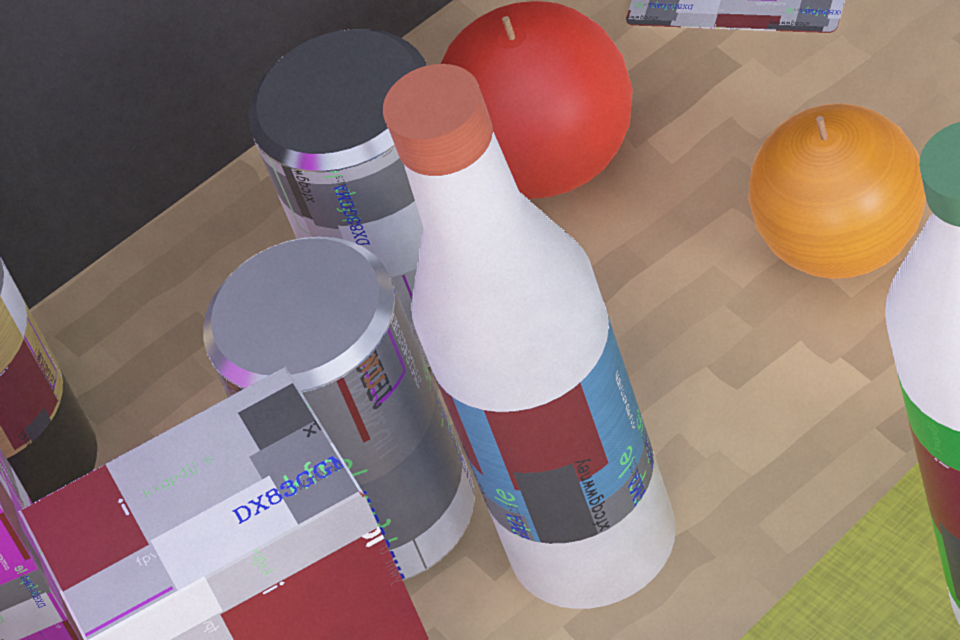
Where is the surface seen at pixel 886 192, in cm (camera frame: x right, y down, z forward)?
(14.3, -4.5, 119.4)

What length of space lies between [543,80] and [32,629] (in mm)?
279

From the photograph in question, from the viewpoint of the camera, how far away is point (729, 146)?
4.222ft

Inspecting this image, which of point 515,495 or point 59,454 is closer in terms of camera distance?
point 515,495

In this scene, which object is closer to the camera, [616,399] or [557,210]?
[616,399]

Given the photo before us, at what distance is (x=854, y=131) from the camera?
3.937ft

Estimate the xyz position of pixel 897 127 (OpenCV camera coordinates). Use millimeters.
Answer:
(150, -69, 1215)

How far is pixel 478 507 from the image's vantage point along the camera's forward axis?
1208 mm

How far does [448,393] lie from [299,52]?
6.54 inches

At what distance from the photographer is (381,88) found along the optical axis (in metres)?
1.18

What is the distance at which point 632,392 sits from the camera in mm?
1127

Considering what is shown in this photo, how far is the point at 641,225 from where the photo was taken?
1.27m

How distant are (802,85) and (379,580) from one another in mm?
332

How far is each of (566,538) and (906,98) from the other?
251 millimetres

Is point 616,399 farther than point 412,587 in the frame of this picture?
No

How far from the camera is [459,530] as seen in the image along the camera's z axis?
1194 mm

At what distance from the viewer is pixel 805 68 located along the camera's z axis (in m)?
1.30
